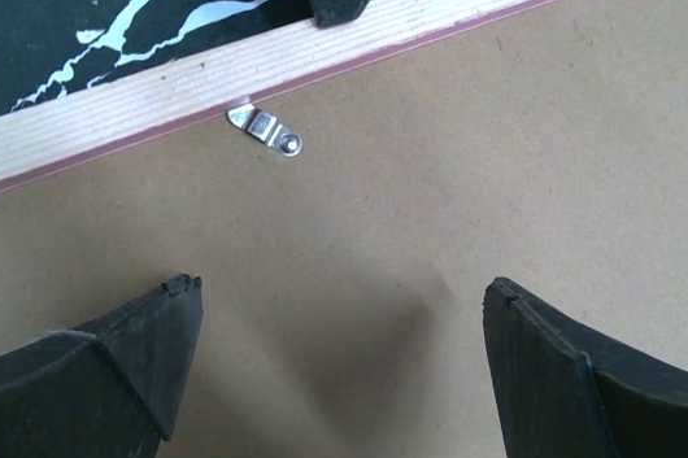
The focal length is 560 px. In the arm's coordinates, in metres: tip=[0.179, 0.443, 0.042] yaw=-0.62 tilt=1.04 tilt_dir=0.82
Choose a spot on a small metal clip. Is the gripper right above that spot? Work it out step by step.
Small metal clip: at (249, 118)
Going straight down, the gripper lands at: (328, 290)
Offset right in the picture ~ -0.023 m
Offset up in the picture ~ 0.050 m
Picture right, in the arm's axes = (cos(yaw), sin(yaw)) = (cos(-0.62), sin(-0.62)) = (0.814, -0.581)
Picture up, in the arm's axes = (-sin(yaw), cos(yaw)) = (0.581, 0.814)
Move = offset right * picture right + offset up * picture up = -0.023 * (0.814, -0.581) + 0.050 * (0.581, 0.814) = (0.010, 0.054) m
Goal = tip + move = (0.179, 0.443) + (0.010, 0.054) = (0.189, 0.497) m
Distance to move = sqrt(0.010**2 + 0.054**2) = 0.055 m
Lined up (within 0.02 m)? 0.055 >= 0.02, so no
